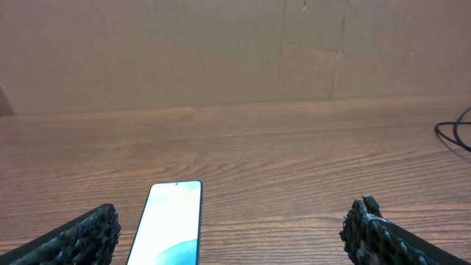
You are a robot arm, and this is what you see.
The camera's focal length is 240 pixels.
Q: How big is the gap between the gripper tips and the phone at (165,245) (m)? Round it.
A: 0.21 meters.
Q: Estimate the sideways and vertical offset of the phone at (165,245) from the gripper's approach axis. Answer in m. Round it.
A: 0.08 meters to the left, then 0.16 meters down.
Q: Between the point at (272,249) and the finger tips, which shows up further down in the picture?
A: The point at (272,249).
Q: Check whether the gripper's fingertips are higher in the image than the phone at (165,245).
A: Yes.
